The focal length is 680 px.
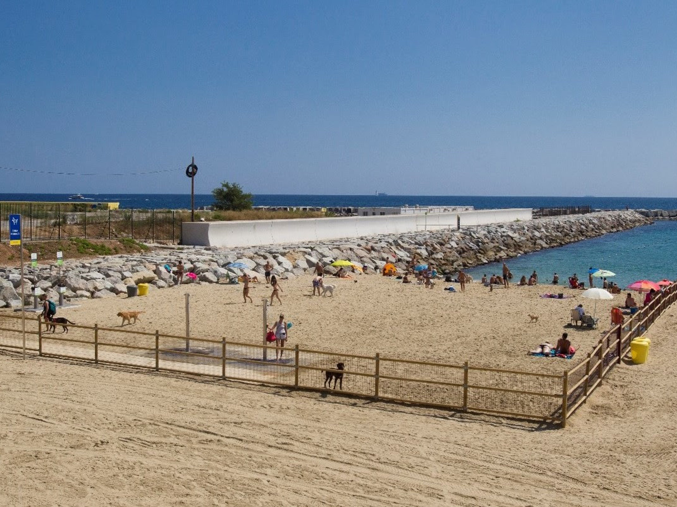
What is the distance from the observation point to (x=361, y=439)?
35.9 ft

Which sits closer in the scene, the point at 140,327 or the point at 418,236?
the point at 140,327

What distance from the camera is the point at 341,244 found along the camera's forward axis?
1636 inches

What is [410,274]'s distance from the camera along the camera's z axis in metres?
36.6

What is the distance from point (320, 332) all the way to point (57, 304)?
30.8 feet

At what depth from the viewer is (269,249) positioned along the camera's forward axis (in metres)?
36.6

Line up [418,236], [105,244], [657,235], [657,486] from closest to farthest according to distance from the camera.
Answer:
[657,486], [105,244], [418,236], [657,235]

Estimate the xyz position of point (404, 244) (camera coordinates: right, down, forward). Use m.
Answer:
(4.46, -0.58, 46.19)

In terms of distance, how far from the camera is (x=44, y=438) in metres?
10.7

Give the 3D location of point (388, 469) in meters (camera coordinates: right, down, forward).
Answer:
(0.73, 3.13, 9.81)

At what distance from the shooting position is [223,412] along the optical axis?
39.6ft

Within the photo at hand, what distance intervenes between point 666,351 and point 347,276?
17.1 metres

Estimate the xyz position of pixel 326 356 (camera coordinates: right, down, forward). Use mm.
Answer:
(-308, 2537, 16685)

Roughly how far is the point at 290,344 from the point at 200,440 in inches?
294

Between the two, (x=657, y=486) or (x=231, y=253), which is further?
(x=231, y=253)

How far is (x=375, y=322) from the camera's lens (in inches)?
847

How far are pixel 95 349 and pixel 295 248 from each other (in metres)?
22.1

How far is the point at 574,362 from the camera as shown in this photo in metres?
16.3

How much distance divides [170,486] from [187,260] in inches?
886

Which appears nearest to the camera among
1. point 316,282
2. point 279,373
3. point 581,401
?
point 581,401

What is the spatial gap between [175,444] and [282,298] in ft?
49.3

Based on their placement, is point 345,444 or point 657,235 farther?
point 657,235

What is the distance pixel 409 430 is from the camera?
11.4 meters
